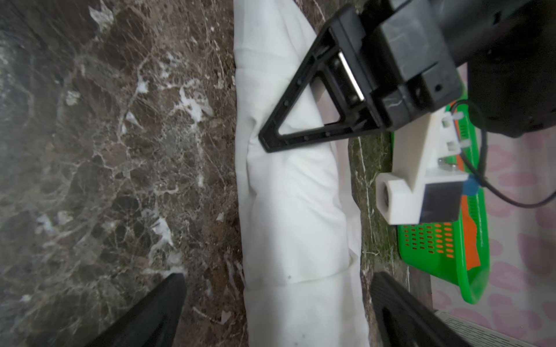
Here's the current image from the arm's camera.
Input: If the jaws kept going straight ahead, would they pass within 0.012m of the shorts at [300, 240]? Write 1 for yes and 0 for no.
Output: 0
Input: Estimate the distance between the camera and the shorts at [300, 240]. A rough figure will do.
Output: approx. 0.14m
